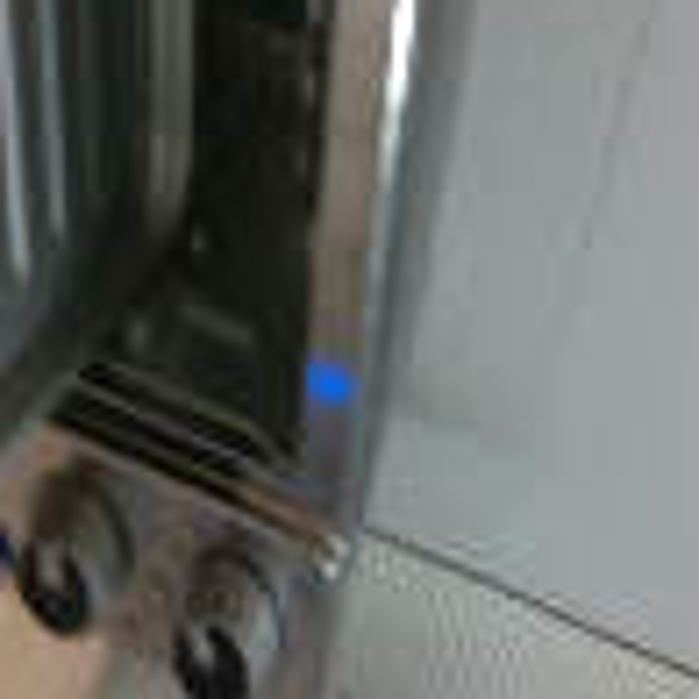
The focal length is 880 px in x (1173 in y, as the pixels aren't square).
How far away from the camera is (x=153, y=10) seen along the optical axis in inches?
13.55

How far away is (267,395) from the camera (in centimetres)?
33.5

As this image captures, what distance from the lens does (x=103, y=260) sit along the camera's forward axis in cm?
34.7

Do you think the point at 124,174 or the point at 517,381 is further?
the point at 517,381

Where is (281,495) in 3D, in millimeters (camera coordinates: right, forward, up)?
(-24, 317, -39)

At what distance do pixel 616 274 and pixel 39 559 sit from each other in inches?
30.75

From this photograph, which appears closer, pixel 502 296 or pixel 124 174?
pixel 124 174

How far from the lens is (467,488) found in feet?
3.661

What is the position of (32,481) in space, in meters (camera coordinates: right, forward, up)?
(-0.120, 0.336, -0.037)

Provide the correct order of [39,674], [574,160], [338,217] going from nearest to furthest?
[338,217] < [39,674] < [574,160]

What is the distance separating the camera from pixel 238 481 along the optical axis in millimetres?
320

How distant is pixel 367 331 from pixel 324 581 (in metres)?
0.074

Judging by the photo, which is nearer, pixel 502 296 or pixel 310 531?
pixel 310 531

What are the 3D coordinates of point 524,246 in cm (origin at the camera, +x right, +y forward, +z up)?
(20.0, 100.6, 8.9)

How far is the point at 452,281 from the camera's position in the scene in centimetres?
104.5

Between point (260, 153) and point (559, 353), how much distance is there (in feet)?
2.144

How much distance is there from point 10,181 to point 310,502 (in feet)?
0.416

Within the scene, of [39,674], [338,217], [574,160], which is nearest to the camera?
[338,217]

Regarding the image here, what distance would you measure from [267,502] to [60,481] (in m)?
0.079

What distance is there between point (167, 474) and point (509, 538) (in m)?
0.850

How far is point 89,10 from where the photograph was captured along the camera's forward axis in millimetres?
307

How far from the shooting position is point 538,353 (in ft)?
3.391

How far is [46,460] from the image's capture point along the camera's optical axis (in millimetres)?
331
